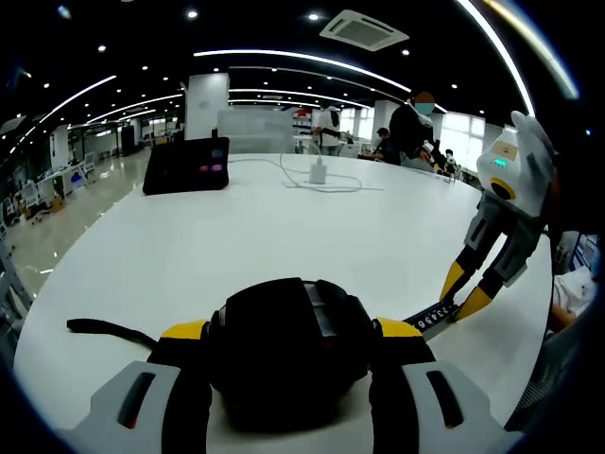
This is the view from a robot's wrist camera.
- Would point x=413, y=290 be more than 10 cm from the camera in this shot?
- yes
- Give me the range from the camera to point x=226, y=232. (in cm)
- roughly 28.8 cm
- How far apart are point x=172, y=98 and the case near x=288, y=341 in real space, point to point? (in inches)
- roughly 256.6 in
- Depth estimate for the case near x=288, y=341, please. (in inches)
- roughly 2.7 in
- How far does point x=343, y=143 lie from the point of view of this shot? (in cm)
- roughly 290.7 cm
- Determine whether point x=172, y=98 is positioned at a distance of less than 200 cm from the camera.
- no
